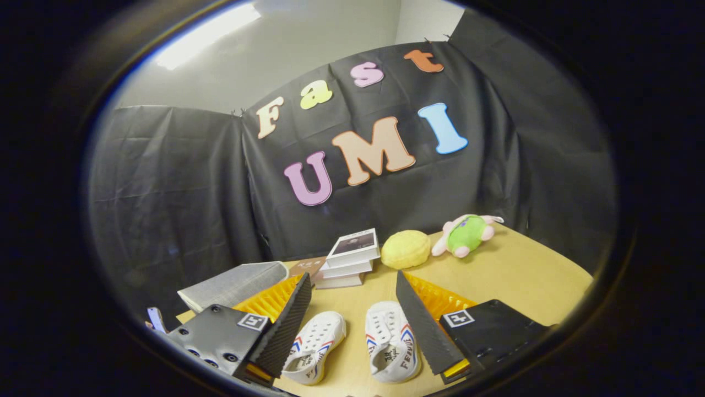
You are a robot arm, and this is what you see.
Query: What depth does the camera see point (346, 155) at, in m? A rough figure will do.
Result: 1.01 meters
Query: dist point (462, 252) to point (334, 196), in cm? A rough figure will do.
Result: 82 centimeters
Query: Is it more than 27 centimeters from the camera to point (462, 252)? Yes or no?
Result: yes
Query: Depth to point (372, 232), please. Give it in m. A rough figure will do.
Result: 0.75 meters
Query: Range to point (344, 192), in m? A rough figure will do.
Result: 1.06 meters
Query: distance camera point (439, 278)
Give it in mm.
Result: 418 millimeters
